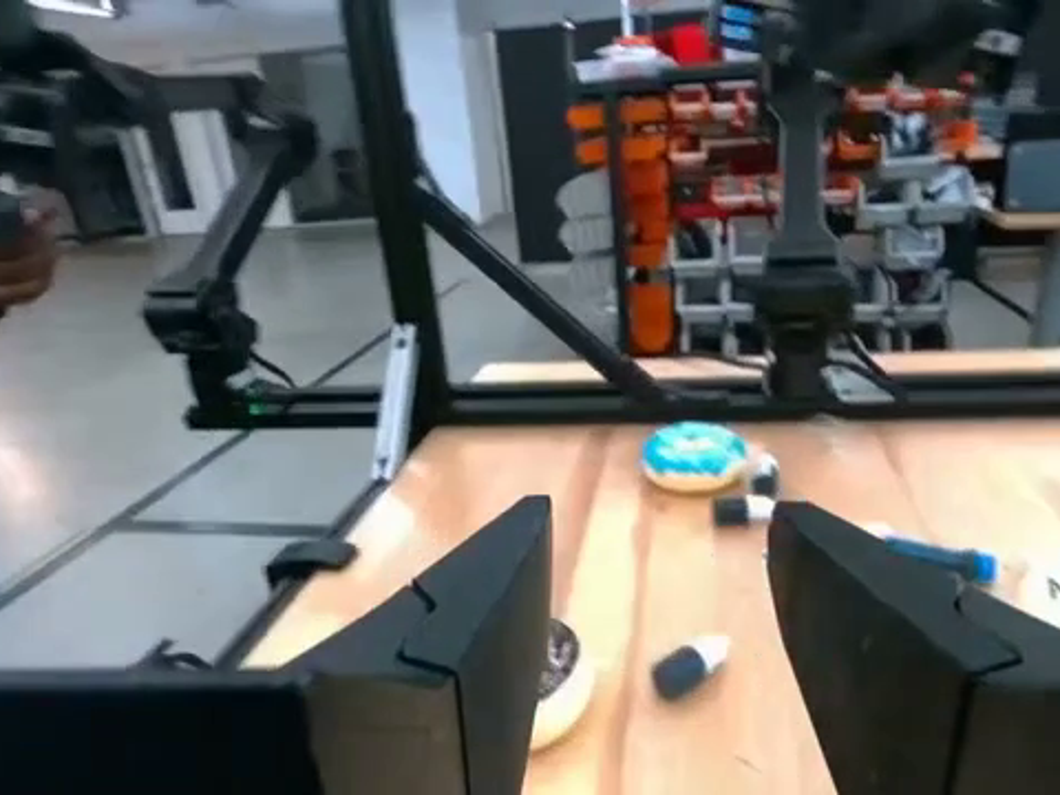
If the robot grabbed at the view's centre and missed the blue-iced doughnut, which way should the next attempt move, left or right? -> right
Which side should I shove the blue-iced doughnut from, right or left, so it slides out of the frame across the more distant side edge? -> right
